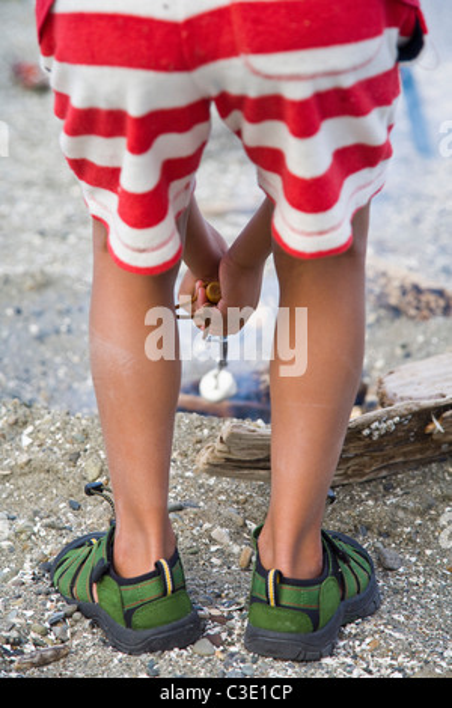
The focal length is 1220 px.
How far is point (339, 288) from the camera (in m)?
0.983
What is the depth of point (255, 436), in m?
1.273
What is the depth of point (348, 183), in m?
0.919
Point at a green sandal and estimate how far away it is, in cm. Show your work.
Position in the image: (127, 598)
Edges: (58, 556), (198, 637)
Apparent size = √((198 − 58)² + (637 − 556)²) = 162 px
True size ≈ 14.0 cm
Depth = focal length × true size ÷ apparent size = 1220 × 14.0 ÷ 162 = 105.4 cm
